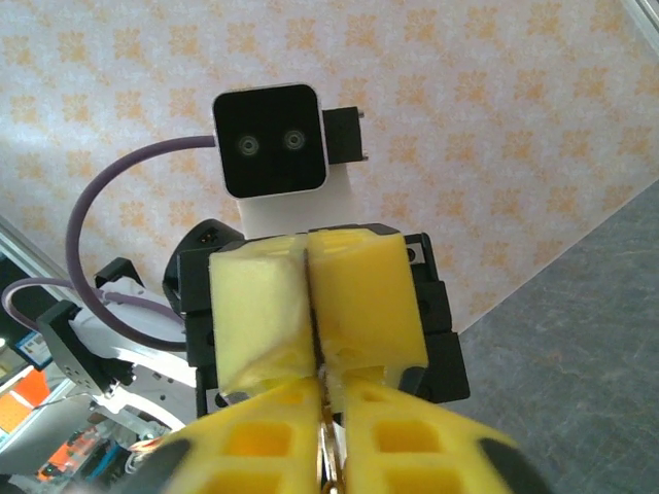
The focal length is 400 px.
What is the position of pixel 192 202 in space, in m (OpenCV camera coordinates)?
(-0.251, -0.073, 0.711)

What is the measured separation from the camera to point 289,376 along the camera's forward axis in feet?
0.28

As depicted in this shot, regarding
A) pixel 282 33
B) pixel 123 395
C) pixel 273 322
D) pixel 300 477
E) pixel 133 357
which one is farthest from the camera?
pixel 282 33

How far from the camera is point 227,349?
87 millimetres

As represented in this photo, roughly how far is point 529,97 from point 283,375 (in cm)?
69.8

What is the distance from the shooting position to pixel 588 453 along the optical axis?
0.36 metres

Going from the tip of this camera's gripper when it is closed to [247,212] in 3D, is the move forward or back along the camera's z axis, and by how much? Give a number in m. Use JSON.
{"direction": "forward", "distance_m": 0.074}

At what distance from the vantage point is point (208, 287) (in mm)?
154

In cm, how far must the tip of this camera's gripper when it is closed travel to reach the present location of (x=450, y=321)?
7.5

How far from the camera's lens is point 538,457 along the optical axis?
39.8 cm

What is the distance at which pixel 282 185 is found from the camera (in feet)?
0.53

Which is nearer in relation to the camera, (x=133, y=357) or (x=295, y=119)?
(x=295, y=119)

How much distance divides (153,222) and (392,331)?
0.72 metres

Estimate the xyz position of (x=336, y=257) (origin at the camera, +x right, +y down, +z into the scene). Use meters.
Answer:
(0.000, 0.003, 0.081)

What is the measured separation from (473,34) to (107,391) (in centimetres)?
68.4

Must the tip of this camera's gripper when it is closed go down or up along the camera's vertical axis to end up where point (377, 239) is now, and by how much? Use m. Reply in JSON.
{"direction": "up", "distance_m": 0.036}

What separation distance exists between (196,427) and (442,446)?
0.134 feet

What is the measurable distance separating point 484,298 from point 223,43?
2.047 ft

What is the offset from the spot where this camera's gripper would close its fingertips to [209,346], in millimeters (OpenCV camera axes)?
(-47, 4, 58)

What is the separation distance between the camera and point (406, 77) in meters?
0.64

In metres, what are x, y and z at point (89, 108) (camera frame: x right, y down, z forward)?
(-0.414, -0.229, 0.675)

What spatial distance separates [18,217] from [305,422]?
87.9 centimetres

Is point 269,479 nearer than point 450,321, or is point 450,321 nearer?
point 269,479

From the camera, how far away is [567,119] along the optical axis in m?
0.65

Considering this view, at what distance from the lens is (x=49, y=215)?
0.73 m

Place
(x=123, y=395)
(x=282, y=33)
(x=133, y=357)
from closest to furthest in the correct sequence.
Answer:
(x=133, y=357) → (x=123, y=395) → (x=282, y=33)

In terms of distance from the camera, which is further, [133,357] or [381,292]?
[133,357]
